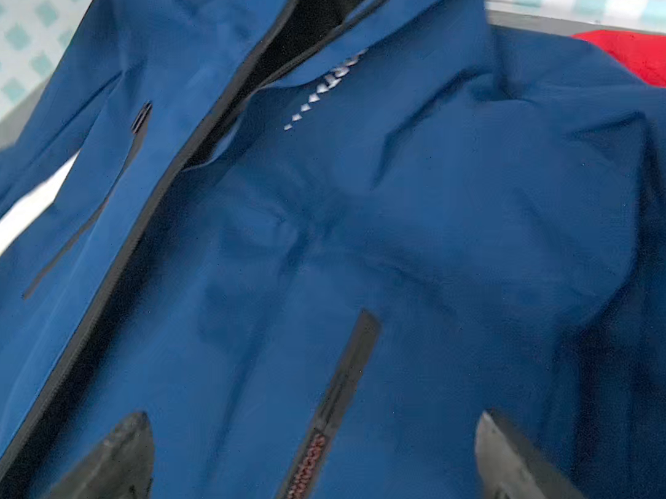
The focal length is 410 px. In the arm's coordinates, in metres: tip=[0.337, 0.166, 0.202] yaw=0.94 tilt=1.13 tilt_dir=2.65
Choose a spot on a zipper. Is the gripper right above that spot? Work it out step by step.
Zipper: at (228, 107)
Spot straight below the gripper: (387, 494)
Error right in the image: about -0.072 m
Error up in the image: about 0.185 m
Image right, in the arm's axes = (cos(yaw), sin(yaw)) = (cos(0.94), sin(0.94)) = (0.590, 0.808)
Image up, in the arm's axes = (-sin(yaw), cos(yaw)) = (-0.808, 0.590)
Move = error right * image right + error up * image up = -0.072 * (0.590, 0.808) + 0.185 * (-0.808, 0.590) = (-0.192, 0.051) m
Goal = tip + move = (0.337, 0.166) + (-0.192, 0.051) = (0.145, 0.217) m
Distance to move = sqrt((-0.192)^2 + 0.051^2) = 0.199 m
Lined up (within 0.02 m)? 0.199 >= 0.02, so no
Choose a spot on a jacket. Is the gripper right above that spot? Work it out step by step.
Jacket: at (376, 194)
Spot straight below the gripper: (387, 494)
Error right in the image: about 0.007 m, ignoring height (the point only appears left of the landing spot because of the viewpoint)
Error up in the image: about 0.156 m
Image right, in the arm's axes = (cos(yaw), sin(yaw)) = (cos(0.94), sin(0.94)) = (0.590, 0.808)
Image up, in the arm's axes = (-sin(yaw), cos(yaw)) = (-0.808, 0.590)
Move = error right * image right + error up * image up = 0.007 * (0.590, 0.808) + 0.156 * (-0.808, 0.590) = (-0.122, 0.098) m
Goal = tip + move = (0.337, 0.166) + (-0.122, 0.098) = (0.215, 0.264) m
Distance to move = sqrt((-0.122)^2 + 0.098^2) = 0.156 m
Lined up (within 0.02 m)? 0.156 >= 0.02, so no
